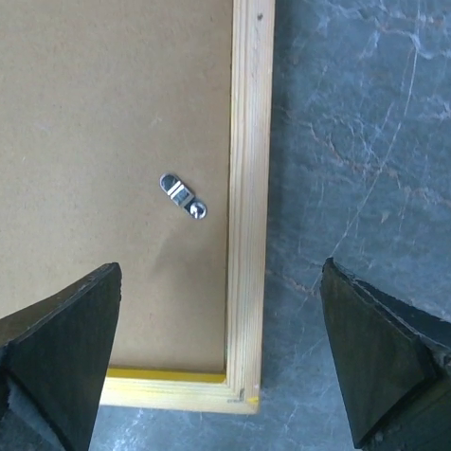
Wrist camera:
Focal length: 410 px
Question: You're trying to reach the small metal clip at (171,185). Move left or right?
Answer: Left.

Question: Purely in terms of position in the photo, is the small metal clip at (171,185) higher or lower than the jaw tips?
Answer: Higher.

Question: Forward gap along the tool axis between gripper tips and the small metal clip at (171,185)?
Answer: 44 millimetres.

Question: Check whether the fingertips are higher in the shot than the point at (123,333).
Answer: Yes.

